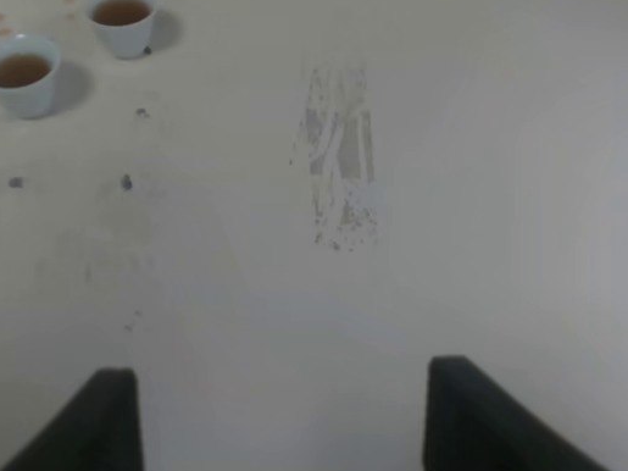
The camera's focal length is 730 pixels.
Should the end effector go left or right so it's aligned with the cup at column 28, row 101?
Left

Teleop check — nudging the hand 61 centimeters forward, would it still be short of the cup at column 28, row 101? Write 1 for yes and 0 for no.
0

